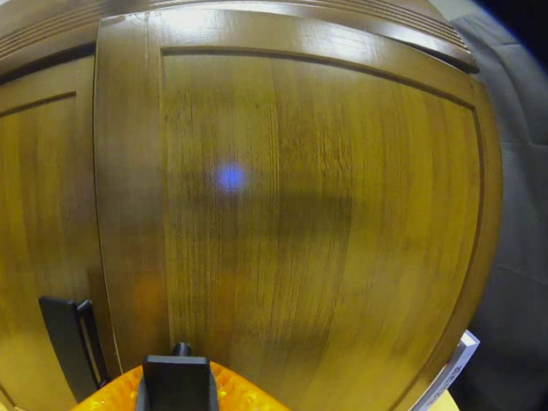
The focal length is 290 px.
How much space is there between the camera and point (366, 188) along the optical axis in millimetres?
150

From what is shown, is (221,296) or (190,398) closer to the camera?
(190,398)

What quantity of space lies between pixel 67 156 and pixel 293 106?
12.8 cm

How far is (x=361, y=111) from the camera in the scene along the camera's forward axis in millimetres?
143

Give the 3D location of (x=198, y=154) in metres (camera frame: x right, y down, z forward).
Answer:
(-0.036, -0.029, 0.134)

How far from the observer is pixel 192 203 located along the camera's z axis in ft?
0.450

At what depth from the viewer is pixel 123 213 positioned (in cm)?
12.6

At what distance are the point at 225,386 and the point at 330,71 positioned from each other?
0.602ft

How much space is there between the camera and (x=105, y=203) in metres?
0.123

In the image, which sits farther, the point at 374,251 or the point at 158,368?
the point at 374,251

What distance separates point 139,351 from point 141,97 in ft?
0.559

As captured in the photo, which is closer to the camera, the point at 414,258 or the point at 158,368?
the point at 158,368

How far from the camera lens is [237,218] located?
0.466 ft

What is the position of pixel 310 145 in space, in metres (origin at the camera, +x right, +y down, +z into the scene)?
(0.020, -0.035, 0.142)

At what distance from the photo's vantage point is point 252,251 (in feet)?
0.477

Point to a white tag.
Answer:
[439,380]

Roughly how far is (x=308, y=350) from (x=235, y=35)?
0.213m

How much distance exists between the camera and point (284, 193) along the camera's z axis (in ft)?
0.471
